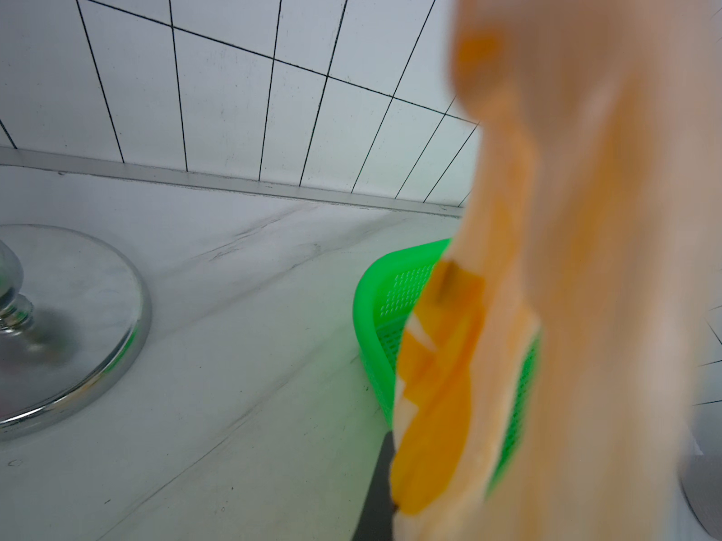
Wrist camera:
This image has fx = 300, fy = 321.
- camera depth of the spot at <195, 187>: 0.352 m
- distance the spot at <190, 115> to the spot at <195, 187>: 0.068 m
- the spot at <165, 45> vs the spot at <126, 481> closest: The spot at <126, 481>
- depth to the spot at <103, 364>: 0.236 m
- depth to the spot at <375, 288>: 0.257 m
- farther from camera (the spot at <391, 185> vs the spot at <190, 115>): The spot at <391, 185>
